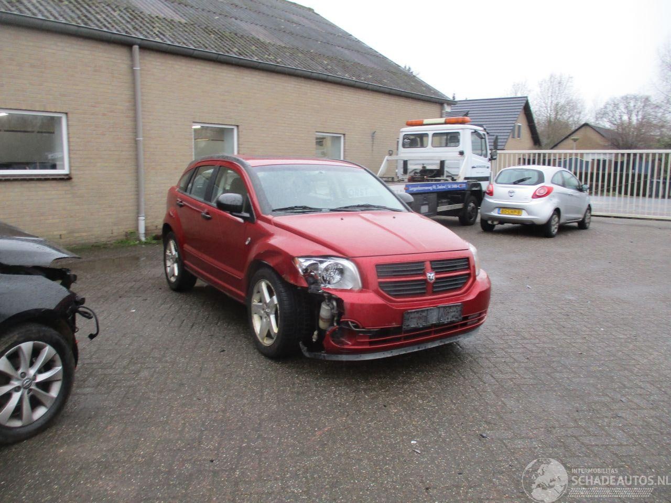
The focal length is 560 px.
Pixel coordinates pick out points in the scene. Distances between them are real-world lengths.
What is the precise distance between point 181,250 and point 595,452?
495cm

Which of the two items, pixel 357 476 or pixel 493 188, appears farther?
pixel 493 188

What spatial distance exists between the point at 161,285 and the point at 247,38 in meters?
8.52

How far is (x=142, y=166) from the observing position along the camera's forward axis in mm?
10914

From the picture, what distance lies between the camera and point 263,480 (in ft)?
9.78

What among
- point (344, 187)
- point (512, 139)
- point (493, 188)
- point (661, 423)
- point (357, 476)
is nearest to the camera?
point (357, 476)

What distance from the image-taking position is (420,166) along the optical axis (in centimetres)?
1467

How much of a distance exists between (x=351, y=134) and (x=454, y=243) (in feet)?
38.0

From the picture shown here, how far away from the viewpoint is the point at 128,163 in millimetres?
10828

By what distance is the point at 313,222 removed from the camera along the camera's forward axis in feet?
15.8

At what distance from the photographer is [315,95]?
572 inches

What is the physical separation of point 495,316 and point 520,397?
2.17 metres

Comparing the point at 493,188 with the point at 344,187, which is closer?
the point at 344,187

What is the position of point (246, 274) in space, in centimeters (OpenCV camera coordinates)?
(-79, 20, 496)

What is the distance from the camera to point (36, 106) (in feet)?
31.0

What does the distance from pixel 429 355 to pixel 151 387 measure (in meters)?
2.30

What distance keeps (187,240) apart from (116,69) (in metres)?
5.69

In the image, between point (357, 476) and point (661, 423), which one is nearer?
point (357, 476)

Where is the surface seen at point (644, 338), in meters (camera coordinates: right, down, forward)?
(3.00, 0.85, 5.41)

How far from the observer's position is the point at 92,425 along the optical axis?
11.7 ft

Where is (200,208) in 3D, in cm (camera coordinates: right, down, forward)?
(-150, -47, 616)

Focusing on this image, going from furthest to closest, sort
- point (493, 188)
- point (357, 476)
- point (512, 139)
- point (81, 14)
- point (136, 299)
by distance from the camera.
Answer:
point (512, 139) → point (493, 188) → point (81, 14) → point (136, 299) → point (357, 476)

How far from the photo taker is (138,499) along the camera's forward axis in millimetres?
2807
